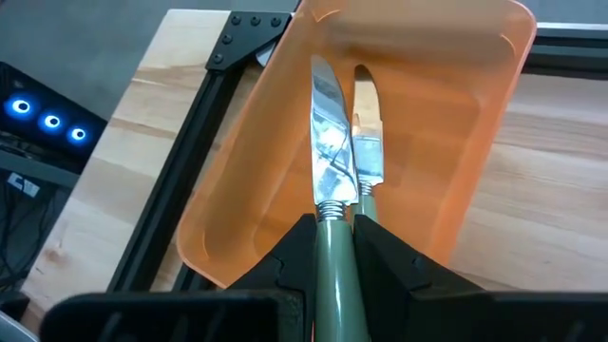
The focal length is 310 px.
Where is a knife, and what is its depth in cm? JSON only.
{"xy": [340, 326], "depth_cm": 7.6}
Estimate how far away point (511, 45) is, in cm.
14.6
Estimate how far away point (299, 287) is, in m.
0.059
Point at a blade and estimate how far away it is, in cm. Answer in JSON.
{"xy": [334, 174], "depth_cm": 10.5}
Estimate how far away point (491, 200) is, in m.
0.182
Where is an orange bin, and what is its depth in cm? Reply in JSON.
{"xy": [444, 96], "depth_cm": 21.1}
